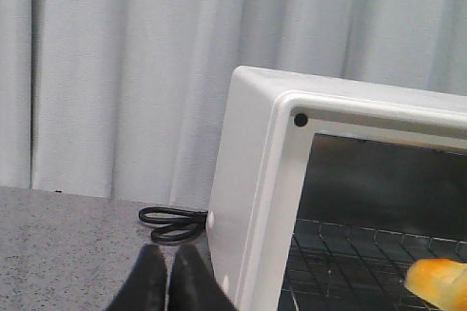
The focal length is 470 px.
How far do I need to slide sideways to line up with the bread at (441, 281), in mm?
For the bread at (441, 281): 176 mm to the right.
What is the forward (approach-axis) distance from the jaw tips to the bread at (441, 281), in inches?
The bread at (441, 281) is 6.0 in ahead.
